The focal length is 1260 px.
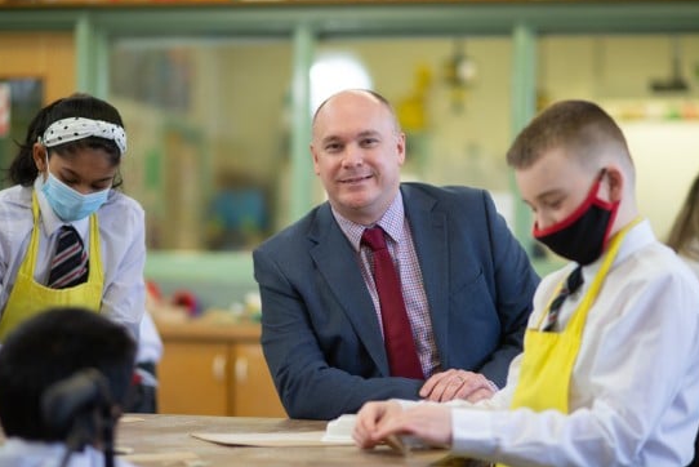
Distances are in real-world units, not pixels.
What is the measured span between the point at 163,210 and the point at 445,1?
5.66 feet

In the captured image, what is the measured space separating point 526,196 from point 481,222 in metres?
0.91

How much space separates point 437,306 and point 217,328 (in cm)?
260

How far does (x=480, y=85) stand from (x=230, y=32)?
3.94 feet

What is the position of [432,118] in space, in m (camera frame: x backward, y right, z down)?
(-6.09, 0.40, -0.56)

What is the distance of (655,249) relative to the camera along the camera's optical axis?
7.19ft

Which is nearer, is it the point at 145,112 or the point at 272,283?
the point at 272,283

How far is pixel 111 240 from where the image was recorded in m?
3.00

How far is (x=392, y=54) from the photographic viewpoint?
19.3 ft

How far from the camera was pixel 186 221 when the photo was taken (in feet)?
20.1

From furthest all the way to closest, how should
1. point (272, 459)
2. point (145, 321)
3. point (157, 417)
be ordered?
1. point (145, 321)
2. point (157, 417)
3. point (272, 459)

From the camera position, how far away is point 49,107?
2964 millimetres

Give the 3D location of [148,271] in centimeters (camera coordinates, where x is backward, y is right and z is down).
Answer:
(-595, -95, 18)

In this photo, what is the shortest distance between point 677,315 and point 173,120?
4392 mm

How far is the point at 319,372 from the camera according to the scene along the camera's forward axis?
110 inches

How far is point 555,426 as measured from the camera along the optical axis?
206 cm

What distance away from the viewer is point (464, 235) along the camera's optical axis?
10.0ft

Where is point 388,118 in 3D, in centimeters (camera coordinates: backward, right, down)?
(-308, 10, -28)

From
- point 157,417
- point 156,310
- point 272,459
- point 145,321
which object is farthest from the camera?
point 156,310

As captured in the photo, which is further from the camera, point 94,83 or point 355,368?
point 94,83

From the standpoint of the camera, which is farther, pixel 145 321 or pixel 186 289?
pixel 186 289

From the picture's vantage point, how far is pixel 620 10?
17.7 feet

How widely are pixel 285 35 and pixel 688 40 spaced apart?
1819 millimetres
